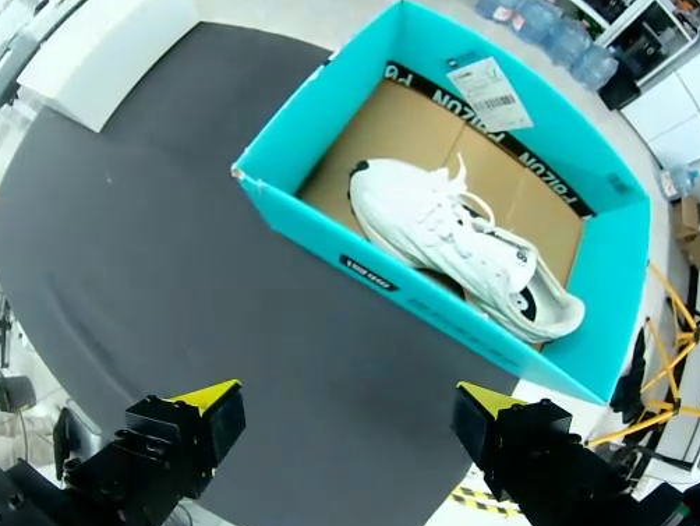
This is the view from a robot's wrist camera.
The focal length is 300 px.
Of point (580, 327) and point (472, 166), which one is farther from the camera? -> point (472, 166)
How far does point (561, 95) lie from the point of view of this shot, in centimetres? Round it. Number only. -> 23
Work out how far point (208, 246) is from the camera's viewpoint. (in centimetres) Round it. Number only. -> 33
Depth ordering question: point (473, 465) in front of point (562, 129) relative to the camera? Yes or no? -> no
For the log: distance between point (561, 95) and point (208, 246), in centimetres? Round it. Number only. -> 46
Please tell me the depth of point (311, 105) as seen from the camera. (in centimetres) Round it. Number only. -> 24
